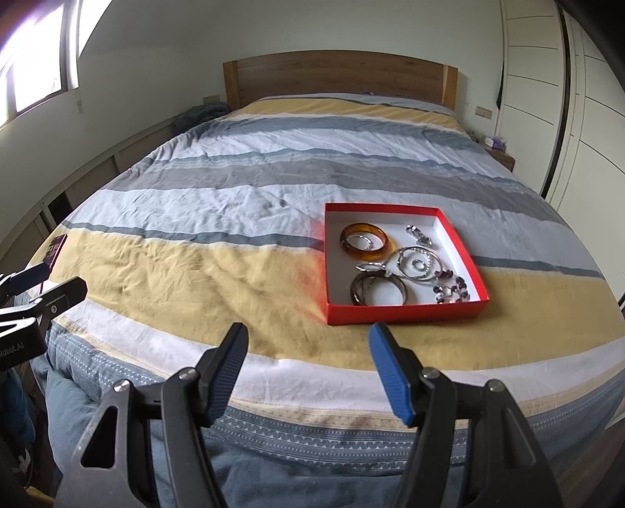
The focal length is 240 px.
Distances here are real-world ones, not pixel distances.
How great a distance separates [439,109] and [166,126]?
207.3 centimetres

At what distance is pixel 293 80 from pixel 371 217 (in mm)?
1706

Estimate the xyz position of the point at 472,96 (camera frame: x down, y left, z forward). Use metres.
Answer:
(-1.376, -1.341, 1.265)

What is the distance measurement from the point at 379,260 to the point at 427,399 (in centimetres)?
28.3

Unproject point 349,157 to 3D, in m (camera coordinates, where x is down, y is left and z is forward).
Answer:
(-0.303, -0.112, 0.633)

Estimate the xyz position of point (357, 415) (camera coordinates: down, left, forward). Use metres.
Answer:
(0.136, -0.043, 0.181)

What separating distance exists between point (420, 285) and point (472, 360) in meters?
0.125

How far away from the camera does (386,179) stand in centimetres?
52.1

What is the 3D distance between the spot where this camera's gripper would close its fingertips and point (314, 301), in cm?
15.4

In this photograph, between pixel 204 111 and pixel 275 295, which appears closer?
pixel 275 295

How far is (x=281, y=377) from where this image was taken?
212 mm

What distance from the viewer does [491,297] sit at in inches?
10.55

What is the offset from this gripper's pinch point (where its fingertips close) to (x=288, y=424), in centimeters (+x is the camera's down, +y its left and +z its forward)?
(10.5, 2.0, 4.7)

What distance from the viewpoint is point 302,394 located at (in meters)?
0.200

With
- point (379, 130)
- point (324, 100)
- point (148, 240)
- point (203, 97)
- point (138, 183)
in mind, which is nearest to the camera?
point (148, 240)

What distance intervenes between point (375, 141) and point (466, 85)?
1.500 m

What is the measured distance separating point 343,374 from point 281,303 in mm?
111

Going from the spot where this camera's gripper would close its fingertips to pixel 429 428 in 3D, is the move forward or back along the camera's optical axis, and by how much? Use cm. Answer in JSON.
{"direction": "back", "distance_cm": 8.1}

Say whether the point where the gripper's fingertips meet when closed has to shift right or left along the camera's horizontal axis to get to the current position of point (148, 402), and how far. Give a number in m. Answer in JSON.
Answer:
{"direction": "left", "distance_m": 0.057}

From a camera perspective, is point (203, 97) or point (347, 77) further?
point (203, 97)

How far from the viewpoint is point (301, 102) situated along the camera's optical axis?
126.3cm

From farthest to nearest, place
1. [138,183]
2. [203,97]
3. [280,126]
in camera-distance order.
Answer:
1. [203,97]
2. [280,126]
3. [138,183]

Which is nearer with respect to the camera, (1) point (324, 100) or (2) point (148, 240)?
(2) point (148, 240)

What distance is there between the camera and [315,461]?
0.151 metres

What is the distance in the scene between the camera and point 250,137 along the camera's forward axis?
0.872 metres

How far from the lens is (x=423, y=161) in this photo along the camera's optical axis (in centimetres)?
62.9

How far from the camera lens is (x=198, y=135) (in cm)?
105.2
